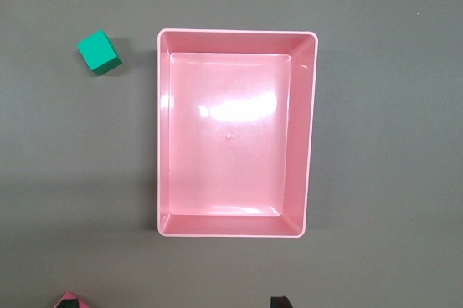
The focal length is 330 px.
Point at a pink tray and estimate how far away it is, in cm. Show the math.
Position in the image: (308, 133)
Endpoints: (235, 236), (237, 31)
Size in pixels = √((237 − 235)² + (236 − 31)²) = 205 px
Physical size ≈ 32.4 cm
Distance = focal length × physical size ÷ size in pixels = 330 × 32.4 ÷ 205 = 52.2 cm
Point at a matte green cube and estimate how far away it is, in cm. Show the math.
Position in the image: (99, 53)
Endpoints: (89, 36), (109, 70)
Size in pixels = √((109 − 89)² + (70 − 36)²) = 39 px
Physical size ≈ 6.2 cm
Distance = focal length × physical size ÷ size in pixels = 330 × 6.2 ÷ 39 = 52.5 cm
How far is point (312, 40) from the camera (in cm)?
48.8
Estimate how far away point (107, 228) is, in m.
0.630
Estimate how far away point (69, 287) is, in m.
0.650
